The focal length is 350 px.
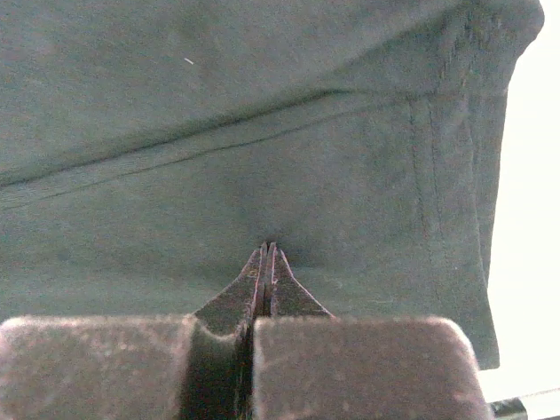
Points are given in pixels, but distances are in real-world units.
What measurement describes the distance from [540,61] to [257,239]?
0.12 metres

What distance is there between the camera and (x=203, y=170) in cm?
13.4

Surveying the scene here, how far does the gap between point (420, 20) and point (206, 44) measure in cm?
7.0

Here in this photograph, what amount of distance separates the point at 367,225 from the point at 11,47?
0.454 ft

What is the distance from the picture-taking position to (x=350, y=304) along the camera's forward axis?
0.532ft

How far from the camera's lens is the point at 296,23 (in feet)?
0.36

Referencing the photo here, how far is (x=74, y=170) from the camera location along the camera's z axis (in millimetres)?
132

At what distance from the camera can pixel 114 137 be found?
0.410ft

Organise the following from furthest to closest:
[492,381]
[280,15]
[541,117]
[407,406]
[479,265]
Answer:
[492,381]
[479,265]
[541,117]
[280,15]
[407,406]

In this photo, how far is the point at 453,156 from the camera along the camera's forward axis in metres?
0.13

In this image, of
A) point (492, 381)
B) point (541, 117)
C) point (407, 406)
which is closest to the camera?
point (407, 406)

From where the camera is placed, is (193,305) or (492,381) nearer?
(193,305)

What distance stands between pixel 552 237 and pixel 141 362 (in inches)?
7.37

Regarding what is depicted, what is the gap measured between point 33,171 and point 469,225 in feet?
0.57

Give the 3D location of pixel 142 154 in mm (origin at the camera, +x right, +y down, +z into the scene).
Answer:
(-51, -21, 130)

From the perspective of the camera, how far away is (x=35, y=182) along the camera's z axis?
13.4cm

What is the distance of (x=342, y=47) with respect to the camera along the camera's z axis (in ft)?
0.37

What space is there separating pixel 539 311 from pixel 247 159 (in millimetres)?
172

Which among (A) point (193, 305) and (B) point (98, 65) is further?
(A) point (193, 305)

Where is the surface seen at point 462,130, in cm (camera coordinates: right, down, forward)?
(6.8, -2.9, 12.8)

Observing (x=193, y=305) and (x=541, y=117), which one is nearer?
(x=541, y=117)

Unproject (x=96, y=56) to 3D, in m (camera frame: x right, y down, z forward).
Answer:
(-0.061, -0.051, 0.115)

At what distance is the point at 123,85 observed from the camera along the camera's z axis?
0.12 metres
